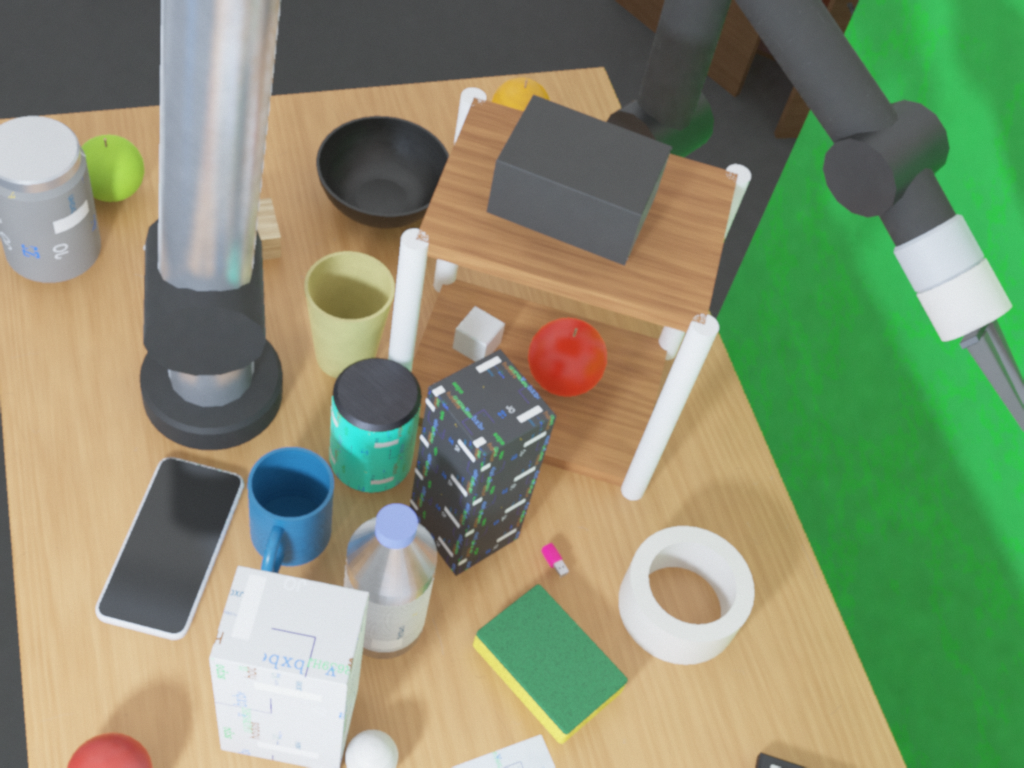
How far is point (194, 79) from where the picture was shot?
2.729 ft

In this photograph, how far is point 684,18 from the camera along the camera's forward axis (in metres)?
1.118

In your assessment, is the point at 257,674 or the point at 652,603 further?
the point at 652,603

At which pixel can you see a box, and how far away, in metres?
(288, 667), 0.862 metres

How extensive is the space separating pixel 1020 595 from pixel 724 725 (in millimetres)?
507

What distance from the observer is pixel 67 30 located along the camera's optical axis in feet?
7.758

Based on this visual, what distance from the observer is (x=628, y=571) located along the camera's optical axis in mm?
1106

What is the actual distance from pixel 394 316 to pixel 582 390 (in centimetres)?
21.3

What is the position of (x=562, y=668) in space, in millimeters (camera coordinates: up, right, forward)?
(-230, 41, 1056)

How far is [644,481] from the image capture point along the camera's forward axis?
1159 mm

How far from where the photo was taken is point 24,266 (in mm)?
1206

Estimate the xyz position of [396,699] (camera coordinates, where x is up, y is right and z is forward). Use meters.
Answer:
(-0.254, -0.093, 1.050)

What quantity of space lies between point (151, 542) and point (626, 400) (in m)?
0.448

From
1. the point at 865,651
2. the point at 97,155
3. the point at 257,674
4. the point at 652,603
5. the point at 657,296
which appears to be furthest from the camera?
the point at 865,651

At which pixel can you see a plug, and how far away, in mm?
(554, 559), 1127 mm

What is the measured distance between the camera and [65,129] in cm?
115.5

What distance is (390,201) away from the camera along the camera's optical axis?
1340mm

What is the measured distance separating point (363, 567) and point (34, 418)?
0.374 meters

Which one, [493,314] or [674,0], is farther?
[493,314]
